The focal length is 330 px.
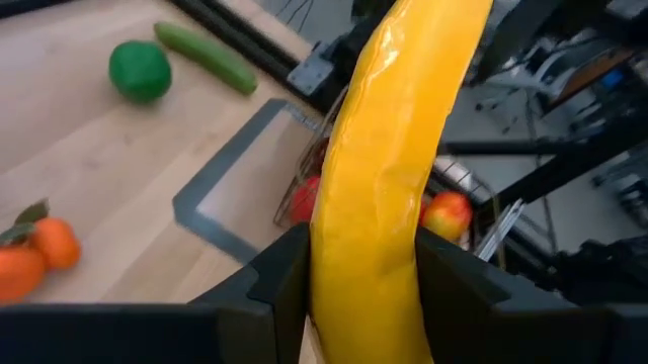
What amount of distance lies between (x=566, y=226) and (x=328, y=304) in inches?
141.34

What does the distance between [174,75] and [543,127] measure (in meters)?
4.47

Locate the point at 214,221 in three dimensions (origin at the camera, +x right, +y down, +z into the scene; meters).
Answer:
(-0.129, 0.042, 0.376)

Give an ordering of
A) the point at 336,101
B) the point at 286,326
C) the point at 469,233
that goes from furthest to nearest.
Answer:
1. the point at 469,233
2. the point at 336,101
3. the point at 286,326

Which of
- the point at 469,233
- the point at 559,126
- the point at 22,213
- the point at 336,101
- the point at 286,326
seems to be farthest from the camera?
the point at 559,126

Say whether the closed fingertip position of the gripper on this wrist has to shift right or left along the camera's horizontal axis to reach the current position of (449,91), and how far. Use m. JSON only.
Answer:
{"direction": "right", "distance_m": 0.025}

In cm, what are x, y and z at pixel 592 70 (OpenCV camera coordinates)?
(267.9, -115.7, 326.4)

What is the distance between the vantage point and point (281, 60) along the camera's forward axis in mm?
590

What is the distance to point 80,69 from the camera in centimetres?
39.3

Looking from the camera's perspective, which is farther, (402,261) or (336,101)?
(336,101)

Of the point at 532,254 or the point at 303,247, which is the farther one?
the point at 532,254

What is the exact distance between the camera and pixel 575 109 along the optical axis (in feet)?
15.19

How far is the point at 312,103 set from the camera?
58.0cm

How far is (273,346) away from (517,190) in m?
0.60

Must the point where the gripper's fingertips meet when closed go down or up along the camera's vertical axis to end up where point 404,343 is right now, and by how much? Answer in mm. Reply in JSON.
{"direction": "down", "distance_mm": 23}

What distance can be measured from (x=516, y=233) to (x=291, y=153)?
1.643ft

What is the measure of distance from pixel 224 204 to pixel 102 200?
0.402 ft

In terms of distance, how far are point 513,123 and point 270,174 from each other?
3.92 m

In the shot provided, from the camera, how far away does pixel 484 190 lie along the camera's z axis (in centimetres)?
64.2

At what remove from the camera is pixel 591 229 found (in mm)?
3198

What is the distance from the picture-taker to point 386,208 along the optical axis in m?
0.09

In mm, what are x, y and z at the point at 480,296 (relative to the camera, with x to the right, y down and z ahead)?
(29, 21, 61)

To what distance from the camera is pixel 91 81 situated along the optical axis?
1.289 feet

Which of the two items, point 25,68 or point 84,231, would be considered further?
point 25,68

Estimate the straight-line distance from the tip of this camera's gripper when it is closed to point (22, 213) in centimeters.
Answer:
29.4

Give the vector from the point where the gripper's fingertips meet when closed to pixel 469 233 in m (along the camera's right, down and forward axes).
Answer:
(0.259, 0.072, 0.507)

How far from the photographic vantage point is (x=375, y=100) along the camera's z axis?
0.09 metres
